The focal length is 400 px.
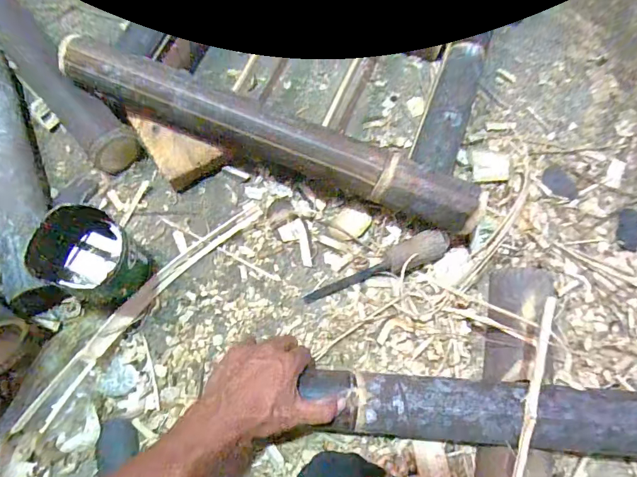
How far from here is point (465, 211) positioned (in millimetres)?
509

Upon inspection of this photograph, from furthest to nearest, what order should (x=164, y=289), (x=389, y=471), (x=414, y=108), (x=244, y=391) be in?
(x=414, y=108), (x=164, y=289), (x=389, y=471), (x=244, y=391)

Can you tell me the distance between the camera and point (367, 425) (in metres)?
0.434

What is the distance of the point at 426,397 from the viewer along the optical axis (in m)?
0.436

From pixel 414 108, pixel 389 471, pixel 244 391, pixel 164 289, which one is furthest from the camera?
pixel 414 108

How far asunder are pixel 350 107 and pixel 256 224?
25.2 centimetres

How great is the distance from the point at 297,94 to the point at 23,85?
411 mm

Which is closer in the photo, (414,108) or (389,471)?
(389,471)

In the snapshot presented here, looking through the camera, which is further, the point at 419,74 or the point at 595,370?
the point at 419,74

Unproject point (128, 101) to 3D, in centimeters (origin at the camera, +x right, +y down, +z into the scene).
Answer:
(-26.0, -18.8, 54.3)

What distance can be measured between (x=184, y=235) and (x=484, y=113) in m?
0.515

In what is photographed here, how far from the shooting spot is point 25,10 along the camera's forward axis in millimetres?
628

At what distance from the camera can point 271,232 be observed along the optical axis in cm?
57.4

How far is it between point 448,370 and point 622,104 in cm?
56.3

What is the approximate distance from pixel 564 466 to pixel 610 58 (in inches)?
26.59

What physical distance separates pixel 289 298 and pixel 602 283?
0.446 meters

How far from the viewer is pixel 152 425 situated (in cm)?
48.5

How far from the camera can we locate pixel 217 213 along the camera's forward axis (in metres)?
0.580

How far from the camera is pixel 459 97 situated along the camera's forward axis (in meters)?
0.570

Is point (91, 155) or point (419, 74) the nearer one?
point (91, 155)

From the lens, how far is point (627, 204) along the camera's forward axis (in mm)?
627

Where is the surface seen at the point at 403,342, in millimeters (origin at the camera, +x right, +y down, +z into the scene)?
(112, 138, 533)

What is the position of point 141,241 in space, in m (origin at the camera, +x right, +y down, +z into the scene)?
(-0.247, 0.004, 0.554)
